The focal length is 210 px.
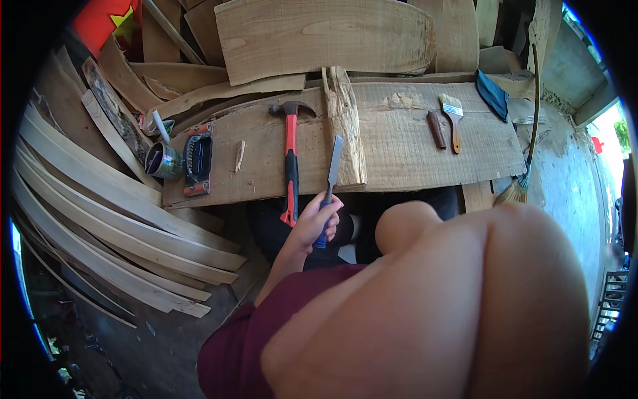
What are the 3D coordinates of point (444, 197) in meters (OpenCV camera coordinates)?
(0.361, -0.026, 0.530)

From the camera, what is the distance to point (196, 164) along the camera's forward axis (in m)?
0.506

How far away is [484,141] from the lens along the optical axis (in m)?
0.454

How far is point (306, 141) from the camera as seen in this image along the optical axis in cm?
50.9

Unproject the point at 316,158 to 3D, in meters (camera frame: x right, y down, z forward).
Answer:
(-0.015, -0.118, 0.502)

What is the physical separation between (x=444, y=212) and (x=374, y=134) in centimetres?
31.2

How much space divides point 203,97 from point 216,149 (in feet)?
0.710

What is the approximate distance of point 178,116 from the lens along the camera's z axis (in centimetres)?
61.5

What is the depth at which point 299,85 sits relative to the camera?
0.514 m

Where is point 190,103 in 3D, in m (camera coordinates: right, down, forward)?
(-0.466, -0.359, 0.537)

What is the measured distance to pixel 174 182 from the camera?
0.537 meters

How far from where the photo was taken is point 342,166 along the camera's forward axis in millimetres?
449

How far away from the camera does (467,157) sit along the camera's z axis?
1.510 ft

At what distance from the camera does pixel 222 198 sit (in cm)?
52.3
